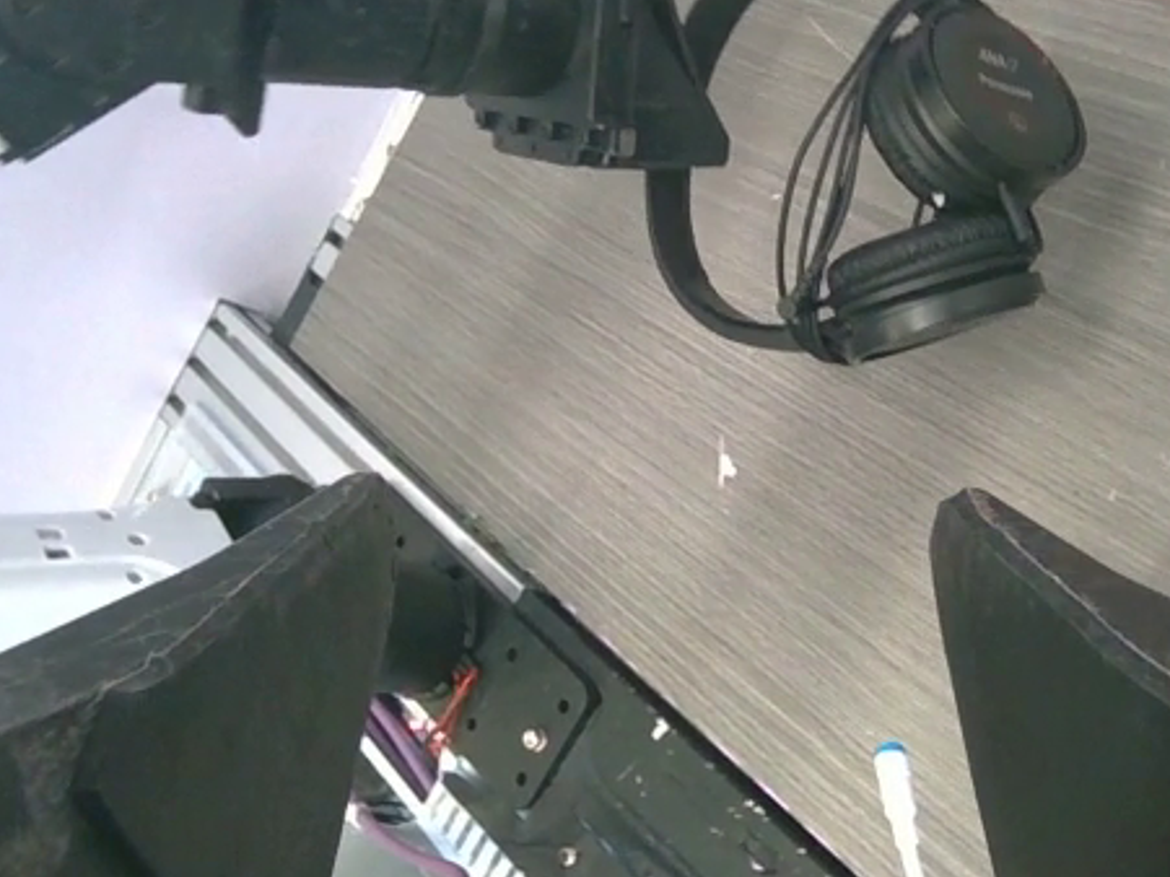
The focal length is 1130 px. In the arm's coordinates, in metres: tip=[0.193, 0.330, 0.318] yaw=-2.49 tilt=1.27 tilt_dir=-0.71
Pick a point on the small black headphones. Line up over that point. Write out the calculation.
Small black headphones: pixel (958, 97)
Spot straight below the gripper: (1156, 669)
Error right in the image ≈ -0.009 m
Error up in the image ≈ 0.159 m
Image right, in the arm's axes = (cos(yaw), sin(yaw)) = (cos(-2.49), sin(-2.49)) = (-0.795, -0.606)
Image up, in the arm's axes = (-sin(yaw), cos(yaw)) = (0.606, -0.795)
Move = error right × image right + error up × image up = -0.009 × (-0.795, -0.606) + 0.159 × (0.606, -0.795) = (0.104, -0.121) m
Goal = tip + move = (0.193, 0.330) + (0.104, -0.121) = (0.297, 0.209) m
Length of the move = √(0.104² + (-0.121)²) = 0.160 m
Already lined up (within 0.02 m)? 0.160 ≥ 0.02, so no
